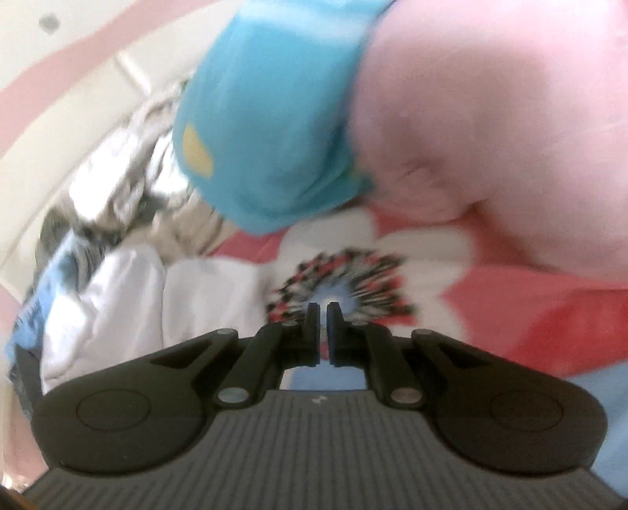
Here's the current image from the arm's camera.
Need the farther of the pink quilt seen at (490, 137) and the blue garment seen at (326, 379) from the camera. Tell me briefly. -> The blue garment, I'd say.
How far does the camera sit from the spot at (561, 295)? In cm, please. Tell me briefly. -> 15.0 centimetres or so.
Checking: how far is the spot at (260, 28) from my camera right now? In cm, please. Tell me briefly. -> It's roughly 16.0 centimetres from the lens.
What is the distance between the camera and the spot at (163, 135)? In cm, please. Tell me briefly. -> Approximately 51.1 centimetres.
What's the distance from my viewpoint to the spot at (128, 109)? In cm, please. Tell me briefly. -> Looks like 60.6 centimetres.
